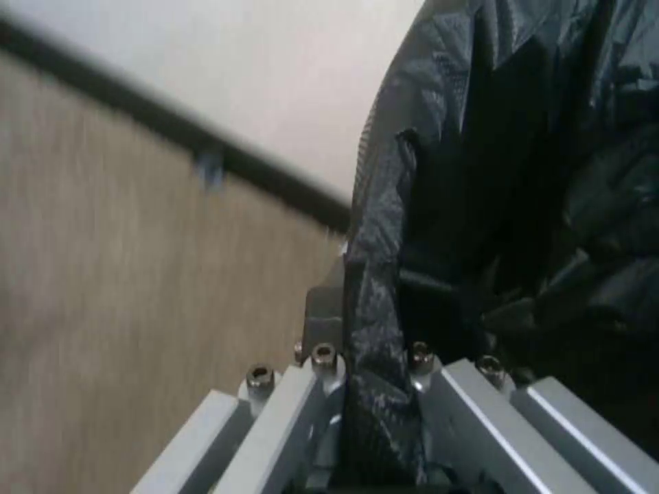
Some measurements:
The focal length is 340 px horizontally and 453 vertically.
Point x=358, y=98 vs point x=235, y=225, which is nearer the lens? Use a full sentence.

Weighing point x=358, y=98 against point x=235, y=225 for camera distance, the nearer is point x=358, y=98.

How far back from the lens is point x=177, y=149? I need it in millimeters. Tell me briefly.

Along the camera's viewing axis, point x=177, y=149 is 456 millimetres out.

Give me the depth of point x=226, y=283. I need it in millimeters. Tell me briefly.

The depth at point x=226, y=283 is 418 millimetres.

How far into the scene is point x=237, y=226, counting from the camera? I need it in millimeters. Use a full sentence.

Relative to the camera, point x=237, y=226 sits at a depth of 451 millimetres.

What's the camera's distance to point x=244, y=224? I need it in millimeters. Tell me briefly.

The distance from the camera to point x=244, y=224 is 456 millimetres.

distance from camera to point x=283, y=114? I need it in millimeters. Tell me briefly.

The z-distance from the camera to point x=283, y=114 is 413 millimetres.

